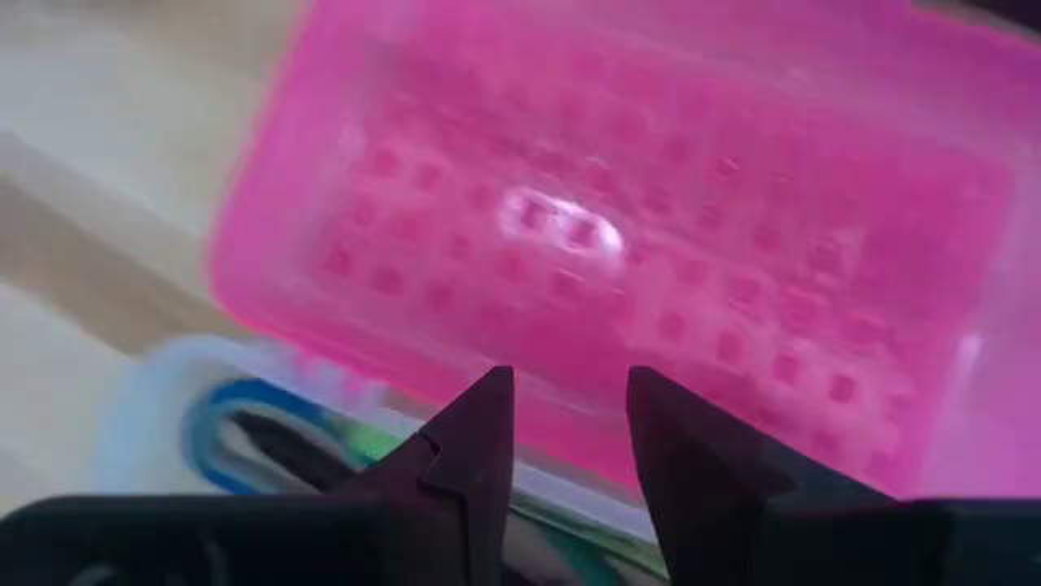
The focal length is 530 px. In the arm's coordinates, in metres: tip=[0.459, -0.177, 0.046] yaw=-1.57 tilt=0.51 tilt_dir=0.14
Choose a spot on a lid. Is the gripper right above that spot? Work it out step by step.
Lid: pixel (653, 212)
Where the gripper would land: (571, 383)
Gap right in the picture ≈ 0.027 m
Gap up in the picture ≈ 0.053 m
Picture right, in the arm's axes = (cos(yaw), sin(yaw)) = (cos(-1.57), sin(-1.57)) = (0.001, -1.000)
Picture up, in the arm's axes = (-sin(yaw), cos(yaw)) = (1.000, 0.001)
Move = gap right × picture right + gap up × picture up = 0.027 × (0.001, -1.000) + 0.053 × (1.000, 0.001) = (0.053, -0.027) m
New position = tip + move = (0.459, -0.177) + (0.053, -0.027) = (0.512, -0.204) m
Length of the move = √(0.053² + (-0.027)²) = 0.059 m
Lined up (within 0.02 m)? 0.059 ≥ 0.02, so no
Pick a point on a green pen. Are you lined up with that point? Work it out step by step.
Green pen: pixel (371, 441)
Where the gripper would land: (571, 383)
Gap right in the picture ≈ -0.060 m
Gap up in the picture ≈ -0.018 m
Picture right, in the arm's axes = (cos(yaw), sin(yaw)) = (cos(-1.57), sin(-1.57)) = (0.001, -1.000)
Picture up, in the arm's axes = (-sin(yaw), cos(yaw)) = (1.000, 0.001)
Move = gap right × picture right + gap up × picture up = -0.060 × (0.001, -1.000) + (-0.018) × (1.000, 0.001) = (-0.018, 0.060) m
New position = tip + move = (0.459, -0.177) + (-0.018, 0.060) = (0.441, -0.117) m
Length of the move = √((-0.018)² + 0.060²) = 0.063 m
Lined up (within 0.02 m)? 0.063 ≥ 0.02, so no
